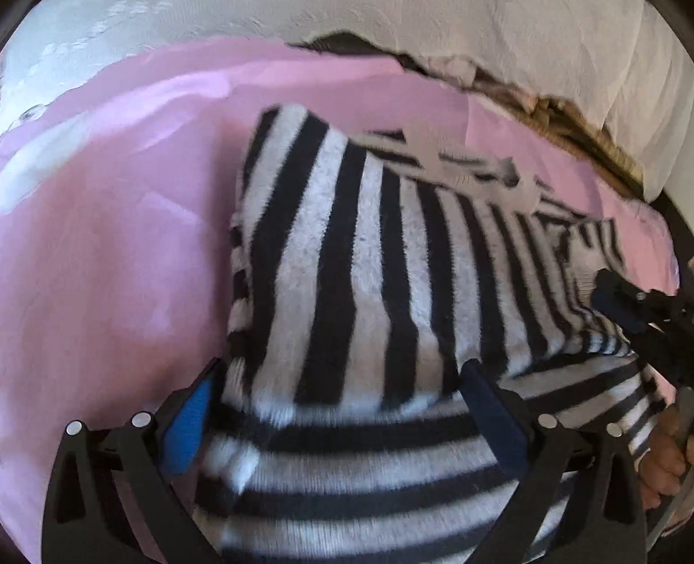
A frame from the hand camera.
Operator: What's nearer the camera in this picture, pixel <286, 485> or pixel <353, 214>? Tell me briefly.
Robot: The closer one is pixel <286, 485>.
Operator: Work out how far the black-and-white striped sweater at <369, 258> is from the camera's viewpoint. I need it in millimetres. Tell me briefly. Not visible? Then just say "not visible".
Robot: 123 millimeters from the camera.
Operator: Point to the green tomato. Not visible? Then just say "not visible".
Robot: not visible
